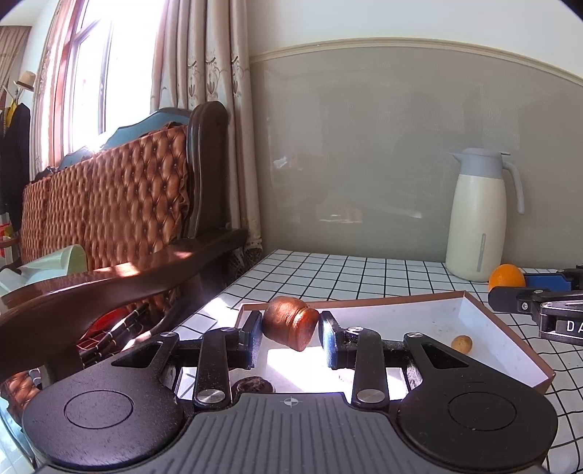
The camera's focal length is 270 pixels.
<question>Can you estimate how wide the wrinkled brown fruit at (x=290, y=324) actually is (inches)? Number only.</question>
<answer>1.1</answer>
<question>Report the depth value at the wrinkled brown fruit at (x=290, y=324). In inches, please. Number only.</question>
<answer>5.4</answer>
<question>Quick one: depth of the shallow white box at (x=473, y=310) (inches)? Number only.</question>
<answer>12.4</answer>
